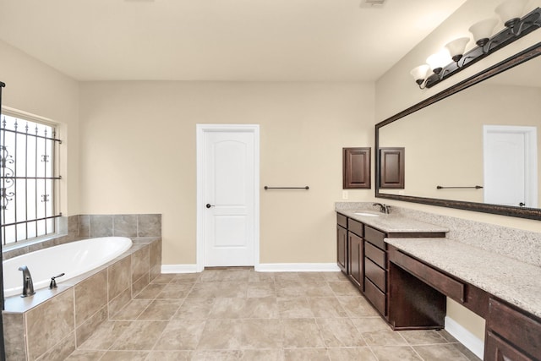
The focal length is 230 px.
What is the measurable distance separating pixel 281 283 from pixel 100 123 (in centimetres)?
326

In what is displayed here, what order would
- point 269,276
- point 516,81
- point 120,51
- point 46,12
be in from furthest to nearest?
1. point 269,276
2. point 120,51
3. point 46,12
4. point 516,81

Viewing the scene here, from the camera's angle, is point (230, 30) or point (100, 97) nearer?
point (230, 30)

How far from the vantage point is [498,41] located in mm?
1542

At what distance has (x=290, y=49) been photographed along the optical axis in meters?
2.44

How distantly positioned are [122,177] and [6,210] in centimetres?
113

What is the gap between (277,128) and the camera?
10.8ft

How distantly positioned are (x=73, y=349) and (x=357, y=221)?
2.75 metres

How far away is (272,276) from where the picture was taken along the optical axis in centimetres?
311

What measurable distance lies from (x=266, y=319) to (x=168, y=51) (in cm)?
289

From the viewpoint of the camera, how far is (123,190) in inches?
127

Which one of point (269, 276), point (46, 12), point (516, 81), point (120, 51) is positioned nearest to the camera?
point (516, 81)

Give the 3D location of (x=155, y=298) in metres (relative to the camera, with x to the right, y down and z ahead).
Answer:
(-1.26, 1.30, 2.56)

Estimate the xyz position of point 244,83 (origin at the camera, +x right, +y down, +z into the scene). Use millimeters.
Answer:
(-362, -1364, 3270)

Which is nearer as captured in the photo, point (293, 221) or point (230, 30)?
point (230, 30)

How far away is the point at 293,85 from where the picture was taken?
129 inches

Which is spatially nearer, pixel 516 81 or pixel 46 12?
pixel 516 81

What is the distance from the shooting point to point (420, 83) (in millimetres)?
2258

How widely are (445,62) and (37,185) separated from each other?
14.7 ft

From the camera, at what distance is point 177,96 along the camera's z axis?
3246 mm

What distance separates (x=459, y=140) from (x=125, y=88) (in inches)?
153

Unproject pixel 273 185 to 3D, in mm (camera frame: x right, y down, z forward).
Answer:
(42, 71, 3281)

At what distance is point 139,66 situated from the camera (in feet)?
9.20
